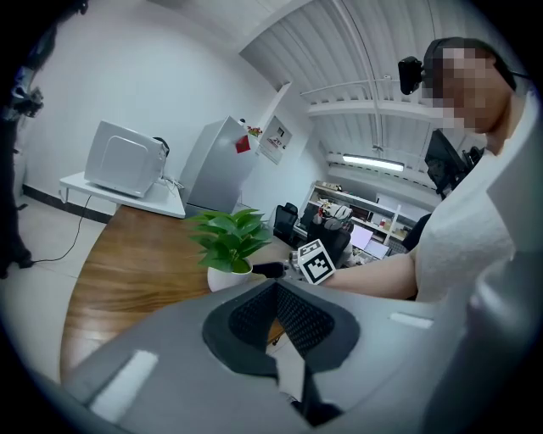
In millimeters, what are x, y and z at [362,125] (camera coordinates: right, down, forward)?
(1522, -1575, 1689)

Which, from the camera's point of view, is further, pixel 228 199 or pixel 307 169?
pixel 307 169

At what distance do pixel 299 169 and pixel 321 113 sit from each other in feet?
3.63

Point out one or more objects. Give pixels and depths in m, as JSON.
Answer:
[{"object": "plant", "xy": [228, 242], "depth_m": 0.230}]

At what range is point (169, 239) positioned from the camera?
1.107 ft

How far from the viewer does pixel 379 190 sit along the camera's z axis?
2635 millimetres

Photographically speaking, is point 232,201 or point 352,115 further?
point 352,115

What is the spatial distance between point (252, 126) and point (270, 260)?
1806mm

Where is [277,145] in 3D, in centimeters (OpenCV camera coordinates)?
(4.6, -106.7, 180.1)

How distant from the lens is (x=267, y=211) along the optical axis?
2181mm

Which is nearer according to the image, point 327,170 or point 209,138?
point 209,138

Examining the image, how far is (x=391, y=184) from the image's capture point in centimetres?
233.8

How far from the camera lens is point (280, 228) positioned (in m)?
2.25

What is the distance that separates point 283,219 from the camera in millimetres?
2289

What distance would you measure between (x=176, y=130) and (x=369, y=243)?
303.2cm

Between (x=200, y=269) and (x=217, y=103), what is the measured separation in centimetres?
182.5

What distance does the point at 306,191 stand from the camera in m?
2.94

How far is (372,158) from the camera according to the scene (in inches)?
72.30
